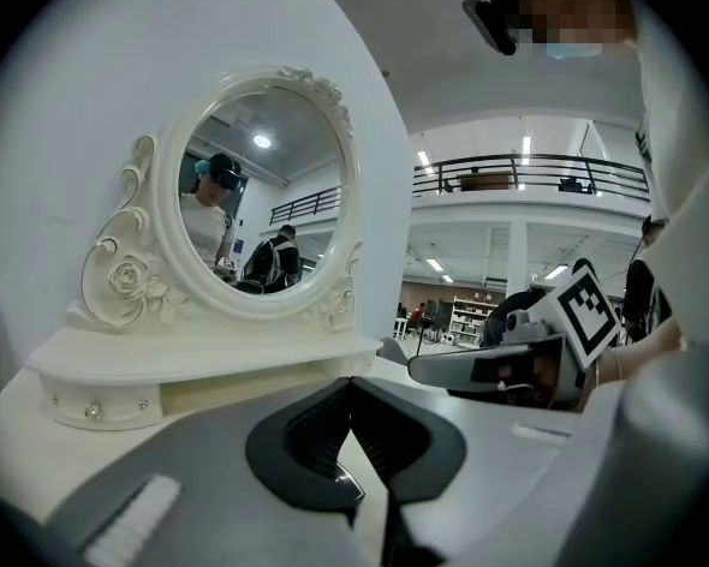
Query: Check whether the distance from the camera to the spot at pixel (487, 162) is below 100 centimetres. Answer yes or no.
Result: no
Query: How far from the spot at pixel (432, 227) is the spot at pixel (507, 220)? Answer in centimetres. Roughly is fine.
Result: It comes to 130 centimetres.
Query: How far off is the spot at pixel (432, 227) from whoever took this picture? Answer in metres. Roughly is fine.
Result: 3.14 metres, roughly.
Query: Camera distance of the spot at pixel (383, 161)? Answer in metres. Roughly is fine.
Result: I'd estimate 0.74 metres.
